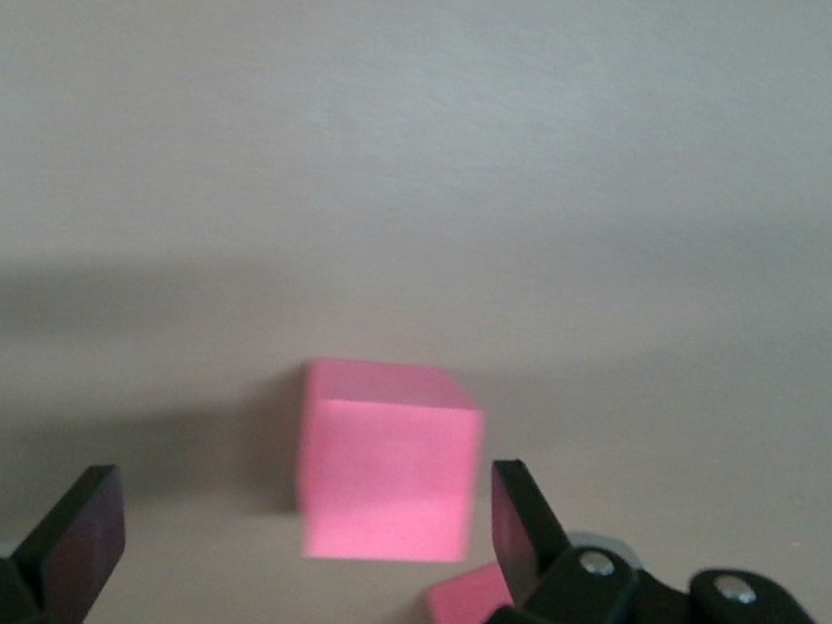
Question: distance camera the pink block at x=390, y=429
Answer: Roughly 22.4 cm from the viewpoint.

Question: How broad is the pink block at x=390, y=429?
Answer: Close to 6.4 cm.

